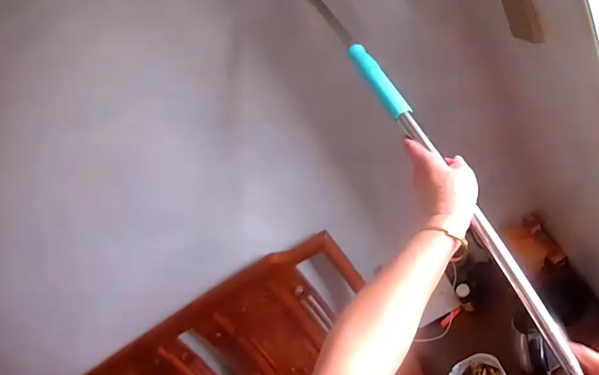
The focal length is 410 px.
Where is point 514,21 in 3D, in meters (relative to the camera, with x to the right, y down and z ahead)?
(0.335, -0.288, 0.563)

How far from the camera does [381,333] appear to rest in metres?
0.352

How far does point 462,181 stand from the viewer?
0.423 metres

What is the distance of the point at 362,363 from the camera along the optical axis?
1.103 feet

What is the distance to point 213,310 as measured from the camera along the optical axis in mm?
1054

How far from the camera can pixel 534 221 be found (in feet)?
3.436

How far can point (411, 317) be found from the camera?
1.245 ft

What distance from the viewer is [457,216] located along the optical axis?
1.336 feet

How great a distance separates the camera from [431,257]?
386 mm

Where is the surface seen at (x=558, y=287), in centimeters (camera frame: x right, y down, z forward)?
(71.7, 27.5, 93.8)

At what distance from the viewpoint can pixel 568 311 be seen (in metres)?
0.903
